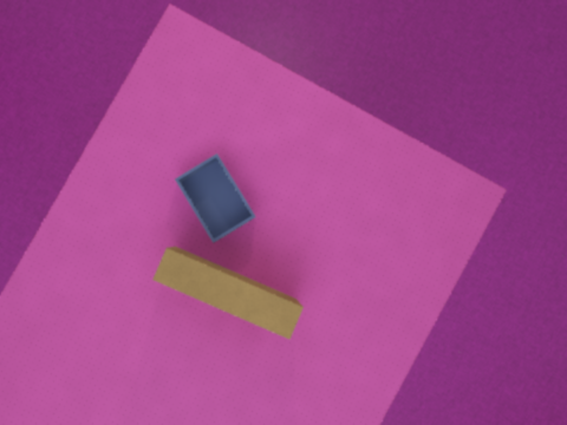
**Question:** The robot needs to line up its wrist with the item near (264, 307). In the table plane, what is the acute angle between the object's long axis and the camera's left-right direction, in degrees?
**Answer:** 23 degrees

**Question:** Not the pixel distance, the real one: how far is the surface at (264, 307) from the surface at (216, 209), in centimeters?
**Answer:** 22.2 centimeters

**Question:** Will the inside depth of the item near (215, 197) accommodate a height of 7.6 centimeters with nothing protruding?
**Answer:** no

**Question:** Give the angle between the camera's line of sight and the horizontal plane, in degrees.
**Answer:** 85 degrees

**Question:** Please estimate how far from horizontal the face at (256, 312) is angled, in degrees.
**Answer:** 0 degrees

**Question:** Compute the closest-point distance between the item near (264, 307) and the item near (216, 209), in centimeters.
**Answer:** 3.6 centimeters

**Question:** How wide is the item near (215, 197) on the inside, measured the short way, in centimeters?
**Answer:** 8.2 centimeters

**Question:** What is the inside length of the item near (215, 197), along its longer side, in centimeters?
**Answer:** 12.7 centimeters

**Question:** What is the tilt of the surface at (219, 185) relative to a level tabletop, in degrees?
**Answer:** 0 degrees

